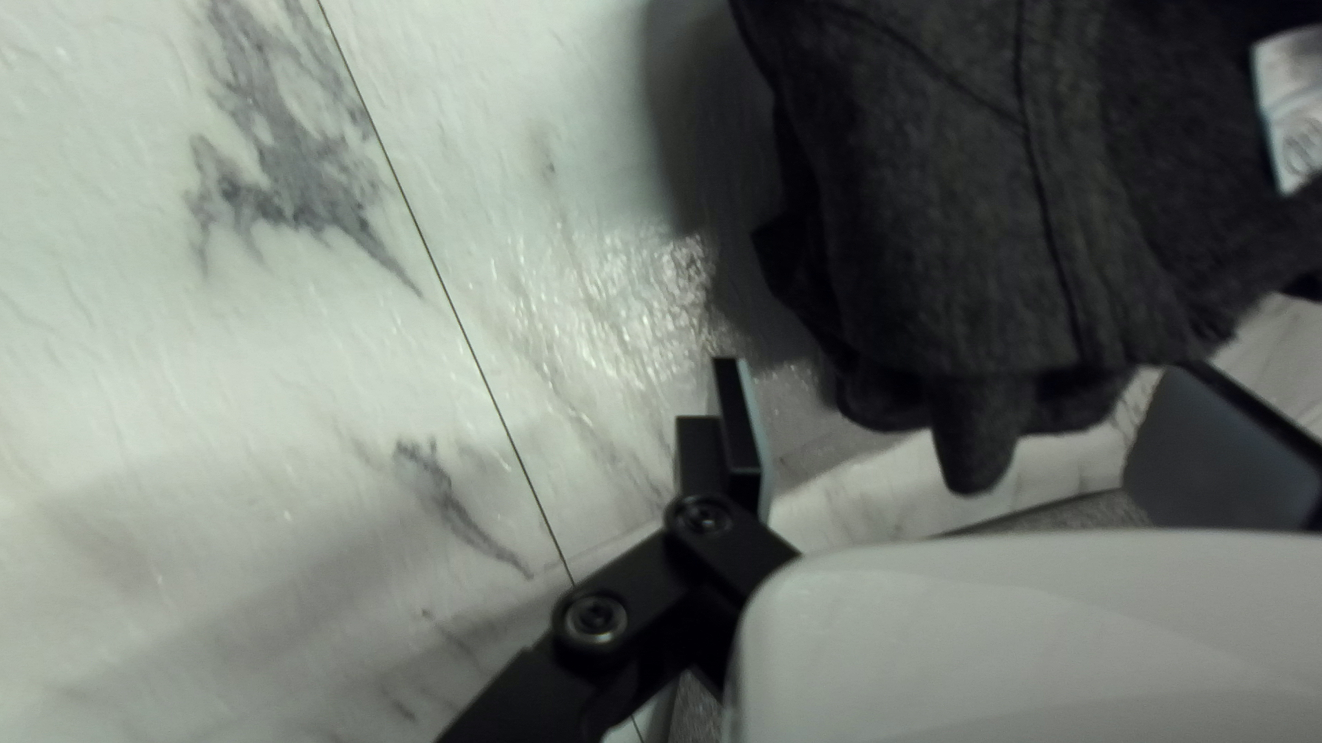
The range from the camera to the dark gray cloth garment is 16 centimetres.
